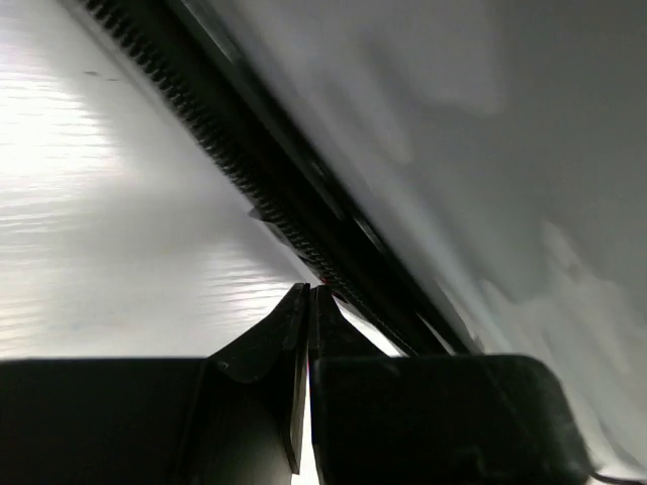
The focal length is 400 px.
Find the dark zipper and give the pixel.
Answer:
(252, 191)

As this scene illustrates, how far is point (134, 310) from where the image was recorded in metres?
0.186

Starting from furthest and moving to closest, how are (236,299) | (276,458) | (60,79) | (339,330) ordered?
(236,299) → (60,79) → (339,330) → (276,458)

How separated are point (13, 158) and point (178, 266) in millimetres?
78

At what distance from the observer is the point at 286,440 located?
6.8cm

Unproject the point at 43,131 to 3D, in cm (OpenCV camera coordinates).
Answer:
(-11.5, -4.7, 15.9)

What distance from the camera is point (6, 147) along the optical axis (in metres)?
0.154

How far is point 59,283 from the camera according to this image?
169 millimetres

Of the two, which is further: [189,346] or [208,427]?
[189,346]

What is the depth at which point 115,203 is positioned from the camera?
17.5 centimetres

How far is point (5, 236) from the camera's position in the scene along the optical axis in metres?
0.158

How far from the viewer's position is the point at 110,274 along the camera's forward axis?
17.8cm

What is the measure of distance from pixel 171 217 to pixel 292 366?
0.134 meters

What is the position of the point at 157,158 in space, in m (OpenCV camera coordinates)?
(-0.078, -0.041, 0.180)

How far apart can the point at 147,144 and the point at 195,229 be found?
44mm

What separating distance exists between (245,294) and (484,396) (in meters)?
0.189

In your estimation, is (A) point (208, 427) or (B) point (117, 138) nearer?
(A) point (208, 427)

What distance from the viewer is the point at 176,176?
18.6 cm
